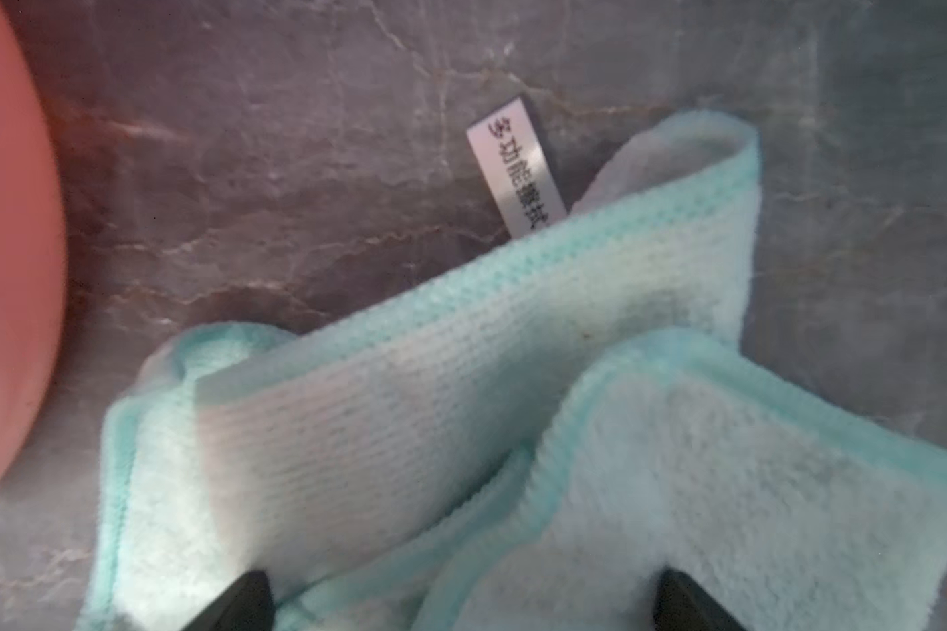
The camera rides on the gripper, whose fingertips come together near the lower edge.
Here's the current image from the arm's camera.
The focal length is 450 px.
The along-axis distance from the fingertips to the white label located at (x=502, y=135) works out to 0.038 m.
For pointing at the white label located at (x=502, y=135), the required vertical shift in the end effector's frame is up.
